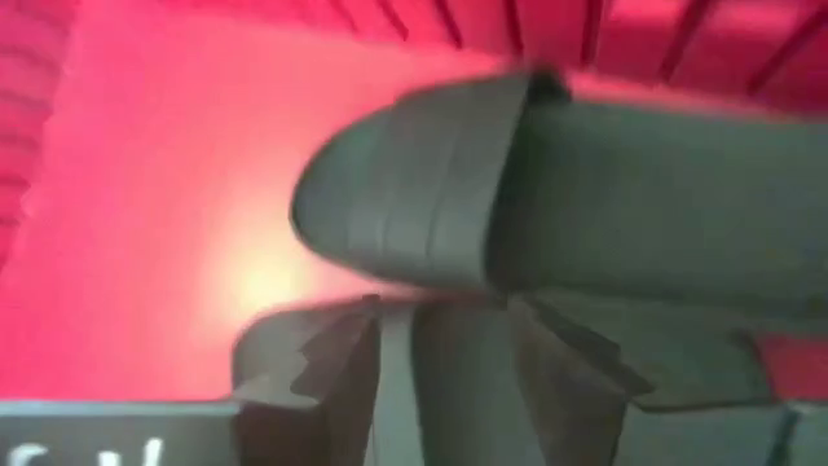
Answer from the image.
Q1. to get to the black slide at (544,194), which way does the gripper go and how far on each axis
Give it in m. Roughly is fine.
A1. right by 0.05 meters, up by 0.01 meters and forward by 0.08 meters

